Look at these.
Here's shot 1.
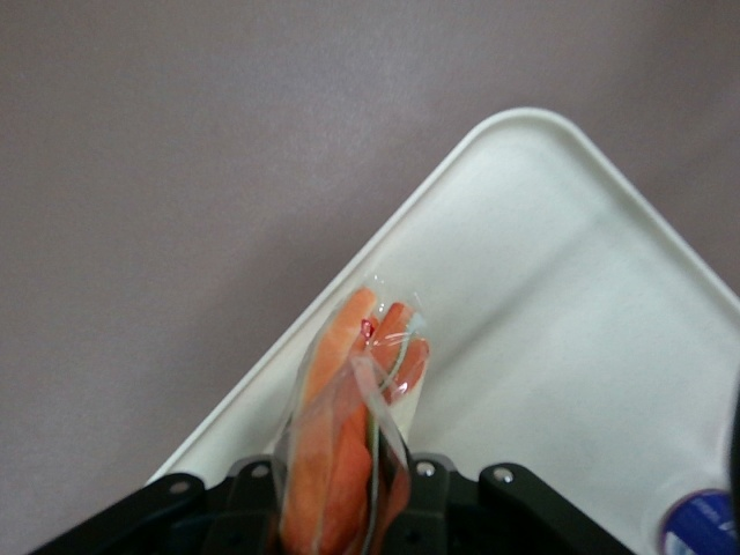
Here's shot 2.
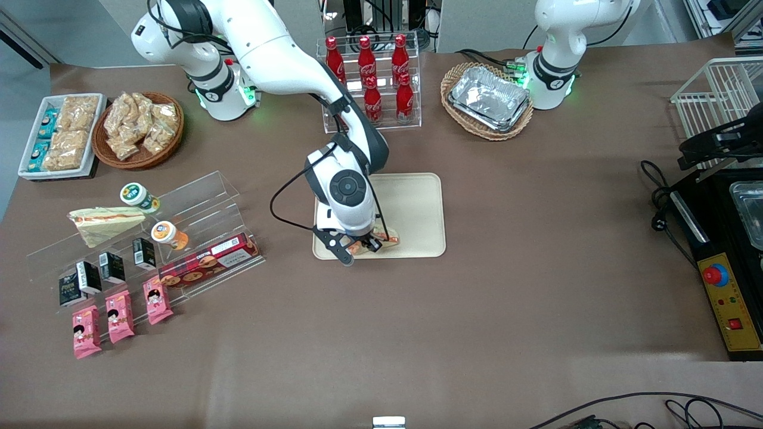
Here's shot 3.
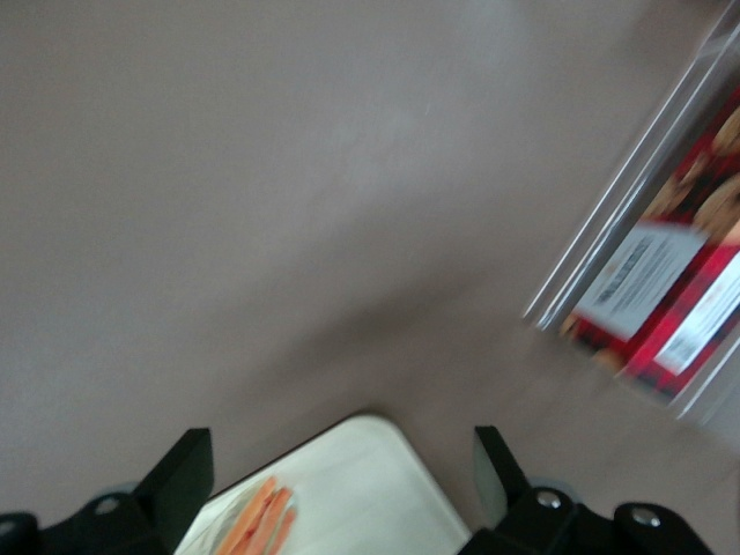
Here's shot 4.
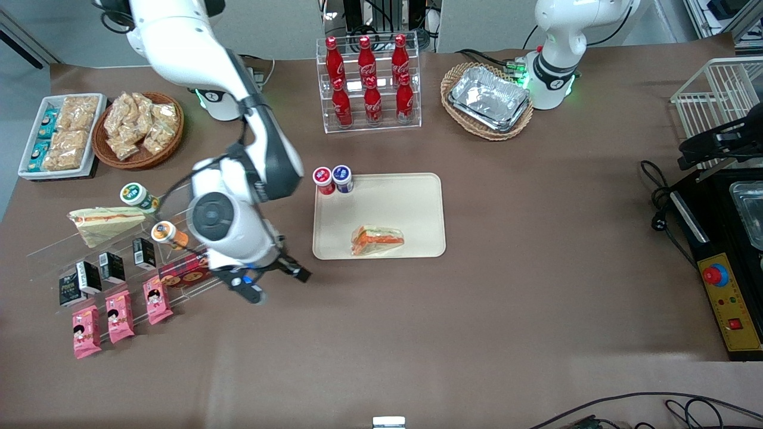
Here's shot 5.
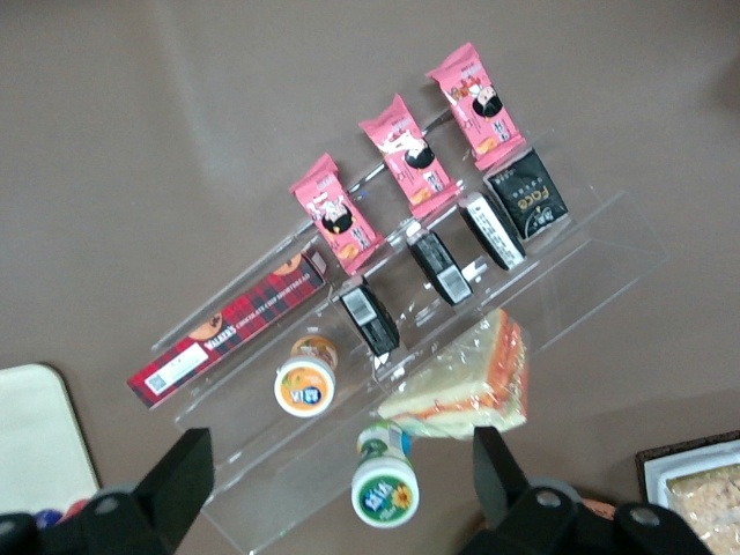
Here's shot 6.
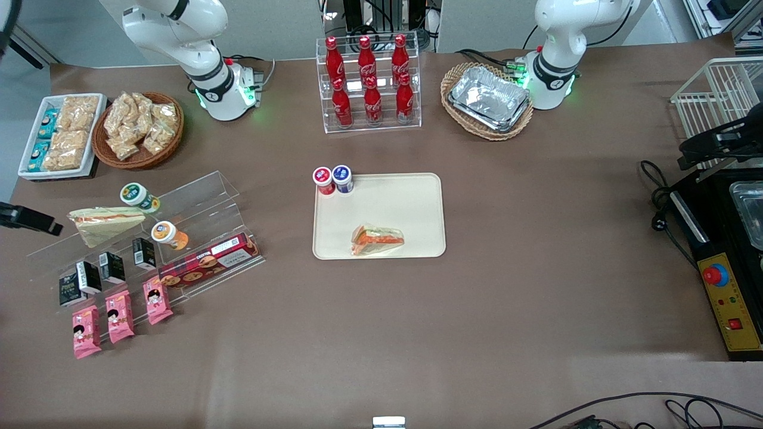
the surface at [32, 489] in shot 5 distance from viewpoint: 613 millimetres.
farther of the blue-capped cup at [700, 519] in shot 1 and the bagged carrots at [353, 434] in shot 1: The blue-capped cup.
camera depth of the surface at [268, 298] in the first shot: 207 millimetres.
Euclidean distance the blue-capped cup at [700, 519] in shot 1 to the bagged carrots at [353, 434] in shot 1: 207 millimetres.
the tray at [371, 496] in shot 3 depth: 383 millimetres.
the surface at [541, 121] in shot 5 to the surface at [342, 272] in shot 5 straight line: 299 millimetres.
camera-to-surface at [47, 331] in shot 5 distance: 577 millimetres.
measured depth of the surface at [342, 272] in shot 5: 539 millimetres.
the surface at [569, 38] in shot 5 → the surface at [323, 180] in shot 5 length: 335 millimetres.
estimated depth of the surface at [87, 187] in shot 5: 545 millimetres.
